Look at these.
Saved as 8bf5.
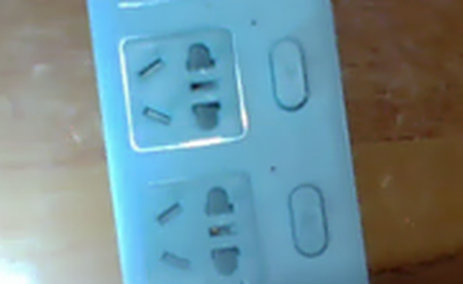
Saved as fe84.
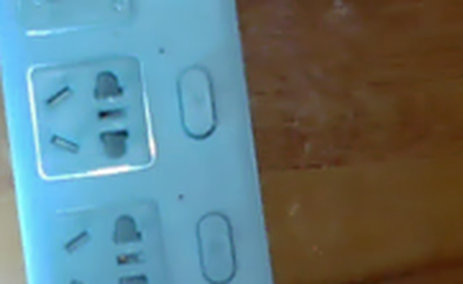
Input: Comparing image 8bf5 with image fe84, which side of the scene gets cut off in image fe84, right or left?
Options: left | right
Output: left
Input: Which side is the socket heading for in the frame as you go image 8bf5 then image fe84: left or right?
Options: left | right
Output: left
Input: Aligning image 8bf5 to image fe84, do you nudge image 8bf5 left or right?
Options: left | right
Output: left
